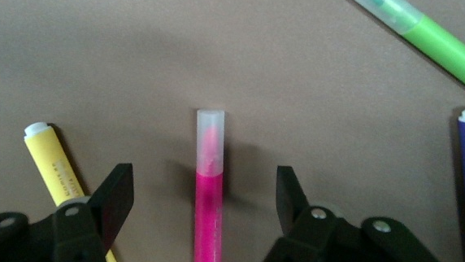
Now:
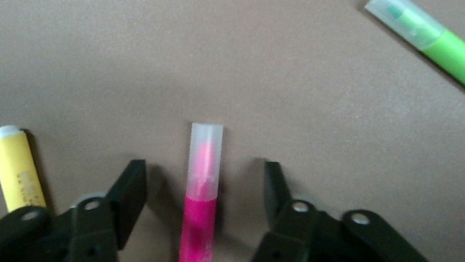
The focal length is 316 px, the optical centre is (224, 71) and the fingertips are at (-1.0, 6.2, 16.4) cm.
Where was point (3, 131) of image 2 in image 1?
[34, 128]
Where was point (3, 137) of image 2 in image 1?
[35, 134]
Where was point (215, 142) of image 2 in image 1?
[218, 127]
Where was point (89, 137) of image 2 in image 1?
[109, 126]
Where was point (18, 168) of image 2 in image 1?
[52, 158]
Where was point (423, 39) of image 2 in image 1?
[403, 25]
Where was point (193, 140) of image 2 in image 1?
[198, 126]
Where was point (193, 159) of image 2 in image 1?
[200, 142]
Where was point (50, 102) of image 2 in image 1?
[70, 99]
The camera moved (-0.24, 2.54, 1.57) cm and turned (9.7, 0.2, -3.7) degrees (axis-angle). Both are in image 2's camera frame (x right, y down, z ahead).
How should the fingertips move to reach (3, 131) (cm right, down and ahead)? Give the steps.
Same point in image 1: (34, 128)
Lens distortion: small
With the camera's turn undone = (34, 128) rotated by (-9.7, -0.2, 3.7) degrees = (19, 172)
Parallax in y = 172 - 131 = 41 px
Pixels from centre = 172 - 71 = 101 px
Depth = (focal length * move down - pixels from centre * move ahead) / parallax = (316 * 2.54 - 101 * 1.57) / 41 = (802.64 - 158.57) / 41 = 644.07 / 41 = 15.7 cm
Right of the camera = (x - centre x) * depth / focal length = (3 - 224) * 15.7 / 316 = -11.0 cm
Down from the camera = (y - centre y) * depth / focal length = (131 - 71) * 15.7 / 316 = 3.0 cm
From the fingertips = (right, down, depth) - fingertips = (-11.0, 3.0, 15.7) - (-1.0, 6.2, 16.4) = (-10.0, -3.2, -0.7) cm
Between the fingers? no
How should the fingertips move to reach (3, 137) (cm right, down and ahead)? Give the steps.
Same point in image 1: (35, 134)
Lens distortion: small
With the camera's turn undone = (35, 134) rotated by (-9.7, -0.2, 3.7) degrees = (19, 179)
Parallax in y = 179 - 137 = 42 px
Pixels from centre = 179 - 71 = 108 px
Depth = (focal length * move down - pixels from centre * move ahead) / parallax = (316 * 2.54 - 108 * 1.57) / 42 = (802.64 - 169.56) / 42 = 633.08 / 42 = 15.1 cm
Right of the camera = (x - centre x) * depth / focal length = (3 - 224) * 15.1 / 316 = -10.6 cm
Down from the camera = (y - centre y) * depth / focal length = (137 - 71) * 15.1 / 316 = 3.2 cm
From the fingertips = (right, down, depth) - fingertips = (-10.6, 3.2, 15.1) - (-1.0, 6.2, 16.4) = (-9.6, -3.0, -1.3) cm
Between the fingers? no
